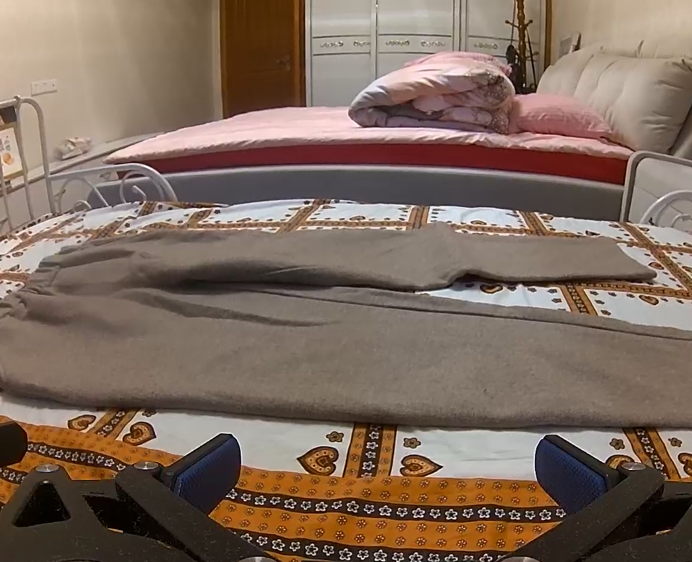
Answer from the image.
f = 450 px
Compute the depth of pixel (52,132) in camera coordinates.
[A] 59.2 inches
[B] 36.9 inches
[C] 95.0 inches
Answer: C
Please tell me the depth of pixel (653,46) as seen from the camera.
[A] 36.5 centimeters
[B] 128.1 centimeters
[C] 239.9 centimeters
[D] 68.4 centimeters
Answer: B
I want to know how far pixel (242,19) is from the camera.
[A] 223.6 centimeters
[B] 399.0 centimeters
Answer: B
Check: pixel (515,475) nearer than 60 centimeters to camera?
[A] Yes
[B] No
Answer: A
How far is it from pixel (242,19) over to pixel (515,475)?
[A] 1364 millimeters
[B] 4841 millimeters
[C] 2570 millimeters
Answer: B
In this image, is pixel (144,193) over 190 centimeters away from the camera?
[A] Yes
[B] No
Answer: B
